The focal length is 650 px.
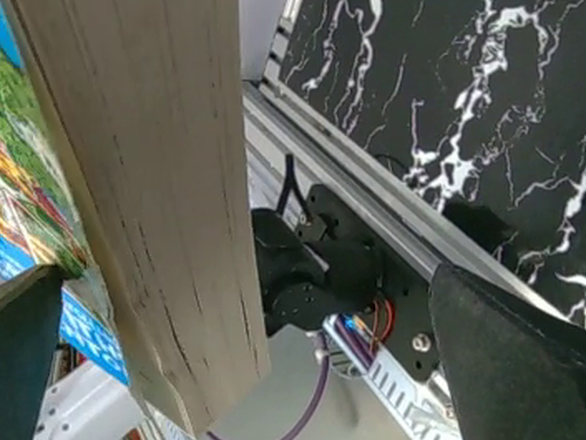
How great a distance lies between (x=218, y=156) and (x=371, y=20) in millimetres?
480

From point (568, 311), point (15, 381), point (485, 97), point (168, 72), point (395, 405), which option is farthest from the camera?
point (395, 405)

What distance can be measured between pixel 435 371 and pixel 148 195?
44.5 cm

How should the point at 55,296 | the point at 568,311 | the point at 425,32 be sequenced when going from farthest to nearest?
the point at 425,32, the point at 568,311, the point at 55,296

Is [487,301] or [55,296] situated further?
[55,296]

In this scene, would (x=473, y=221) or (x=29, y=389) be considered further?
(x=473, y=221)

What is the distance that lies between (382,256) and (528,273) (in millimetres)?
131

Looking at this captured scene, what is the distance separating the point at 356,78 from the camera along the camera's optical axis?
580 millimetres

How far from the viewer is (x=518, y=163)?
45.1cm

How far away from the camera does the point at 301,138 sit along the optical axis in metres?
0.650

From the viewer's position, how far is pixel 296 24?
0.650 m

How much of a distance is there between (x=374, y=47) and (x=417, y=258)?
185 millimetres

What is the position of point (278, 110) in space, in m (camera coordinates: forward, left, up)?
(0.689, 0.017, 0.117)

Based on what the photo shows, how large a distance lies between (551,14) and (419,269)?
20.9 cm

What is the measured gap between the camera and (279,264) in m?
0.466

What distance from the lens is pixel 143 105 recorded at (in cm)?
9.5

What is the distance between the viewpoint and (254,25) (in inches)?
28.44

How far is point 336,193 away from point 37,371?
0.481 metres

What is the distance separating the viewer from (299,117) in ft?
2.135

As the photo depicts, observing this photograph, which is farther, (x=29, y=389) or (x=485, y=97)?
(x=485, y=97)

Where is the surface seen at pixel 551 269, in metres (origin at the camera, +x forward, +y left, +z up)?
(0.434, -0.168, -0.032)

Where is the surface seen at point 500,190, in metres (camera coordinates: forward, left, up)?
(0.463, -0.144, 0.021)

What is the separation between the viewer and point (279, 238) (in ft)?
1.585
